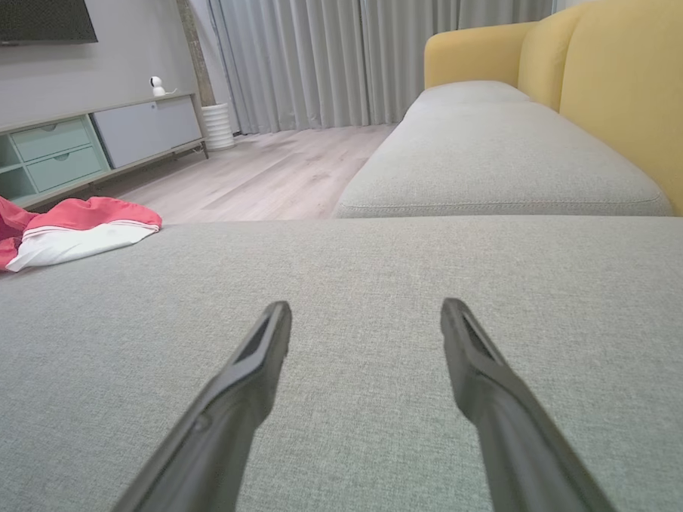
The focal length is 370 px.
* **the garment at x=27, y=237-the low cabinet at x=27, y=154 closer to camera:** the garment
* **measured distance the garment at x=27, y=237 to the low cabinet at x=27, y=154:** 184.5 cm
* **the spot at x=653, y=292 z-depth:** 25.0 cm
* **the spot at x=576, y=404 camera depth:** 18.0 cm
* **the spot at x=336, y=50 range from camera:** 357.7 cm
* **the spot at x=576, y=404 to the spot at x=290, y=210 straight line:** 159.8 cm
